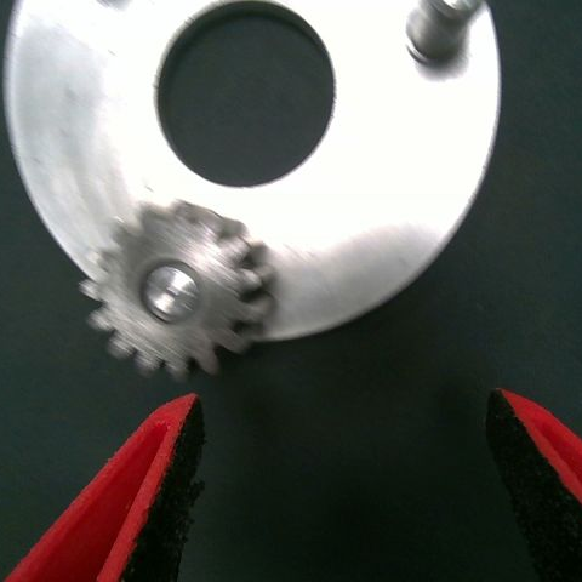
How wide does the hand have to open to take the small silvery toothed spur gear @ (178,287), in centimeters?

4 centimeters

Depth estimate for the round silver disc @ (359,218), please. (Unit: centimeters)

13 centimeters

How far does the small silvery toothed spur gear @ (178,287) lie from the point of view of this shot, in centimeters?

11 centimeters

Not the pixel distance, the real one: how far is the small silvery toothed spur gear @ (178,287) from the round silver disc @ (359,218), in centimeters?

5 centimeters

